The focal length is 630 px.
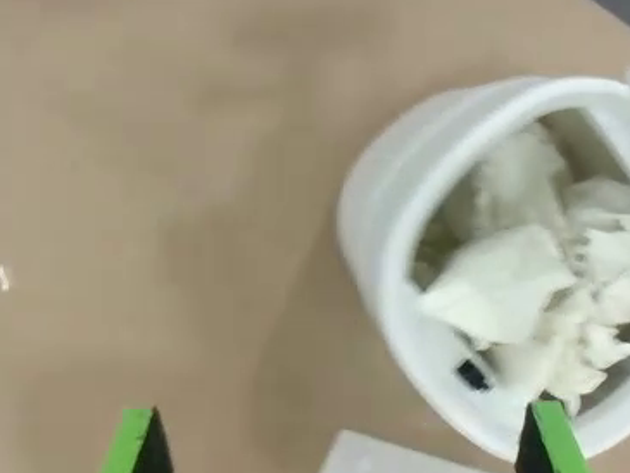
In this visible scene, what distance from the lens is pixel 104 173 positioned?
312 millimetres

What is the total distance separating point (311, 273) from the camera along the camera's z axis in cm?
33.1

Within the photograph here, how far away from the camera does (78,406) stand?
1.104 ft

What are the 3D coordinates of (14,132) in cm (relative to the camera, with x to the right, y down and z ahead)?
(-15.9, -5.6, 30.3)

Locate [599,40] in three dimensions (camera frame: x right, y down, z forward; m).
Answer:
(0.156, -0.113, 0.316)

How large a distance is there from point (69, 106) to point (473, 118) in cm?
20.9

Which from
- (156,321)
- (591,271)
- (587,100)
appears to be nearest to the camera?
(587,100)

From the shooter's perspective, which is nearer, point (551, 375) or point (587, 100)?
point (587, 100)

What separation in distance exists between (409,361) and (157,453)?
0.099m

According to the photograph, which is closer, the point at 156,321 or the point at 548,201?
the point at 548,201

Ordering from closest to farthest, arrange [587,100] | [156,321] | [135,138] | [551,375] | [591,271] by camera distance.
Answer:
[587,100], [551,375], [591,271], [135,138], [156,321]

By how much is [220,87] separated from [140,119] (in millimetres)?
43

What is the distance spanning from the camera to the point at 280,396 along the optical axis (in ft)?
1.129

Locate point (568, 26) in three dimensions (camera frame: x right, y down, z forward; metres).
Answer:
(0.136, -0.118, 0.313)

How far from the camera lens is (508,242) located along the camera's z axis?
0.705 ft

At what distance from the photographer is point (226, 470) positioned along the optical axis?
351 millimetres

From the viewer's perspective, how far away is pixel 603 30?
0.315 metres

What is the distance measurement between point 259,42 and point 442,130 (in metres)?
0.130

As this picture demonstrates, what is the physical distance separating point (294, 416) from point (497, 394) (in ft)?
0.534

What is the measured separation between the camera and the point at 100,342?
330mm

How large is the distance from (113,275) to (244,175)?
0.088 metres

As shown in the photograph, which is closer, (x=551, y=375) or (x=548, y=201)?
(x=551, y=375)

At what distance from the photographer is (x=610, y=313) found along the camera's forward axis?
23.7 cm
